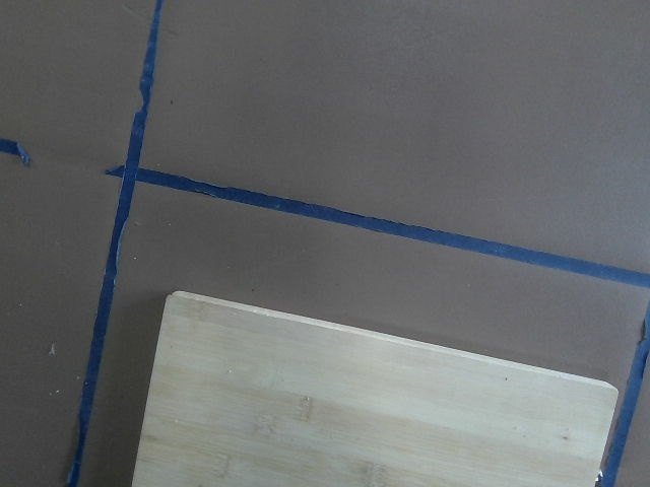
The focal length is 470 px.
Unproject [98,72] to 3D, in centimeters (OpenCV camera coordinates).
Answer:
(-17.2, -12.8, 35.4)

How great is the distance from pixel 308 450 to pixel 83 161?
0.905ft

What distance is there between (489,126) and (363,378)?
208 mm

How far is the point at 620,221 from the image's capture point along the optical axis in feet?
1.136

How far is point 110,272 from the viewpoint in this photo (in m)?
0.362

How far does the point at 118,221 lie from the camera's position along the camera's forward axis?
36.0 centimetres

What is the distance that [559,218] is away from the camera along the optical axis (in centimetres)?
34.8

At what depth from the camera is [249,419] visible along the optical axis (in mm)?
347

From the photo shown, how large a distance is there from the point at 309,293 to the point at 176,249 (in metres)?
0.107

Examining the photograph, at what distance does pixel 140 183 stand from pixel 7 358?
176 mm

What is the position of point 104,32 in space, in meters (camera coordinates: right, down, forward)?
(-0.167, -0.157, 0.352)

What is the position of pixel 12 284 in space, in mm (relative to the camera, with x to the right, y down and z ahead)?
(-244, 33, 365)

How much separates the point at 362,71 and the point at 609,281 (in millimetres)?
241

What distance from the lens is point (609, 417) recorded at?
0.339 metres

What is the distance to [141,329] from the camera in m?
0.363

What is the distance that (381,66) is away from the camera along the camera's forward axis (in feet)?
1.137

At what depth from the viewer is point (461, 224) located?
351 mm
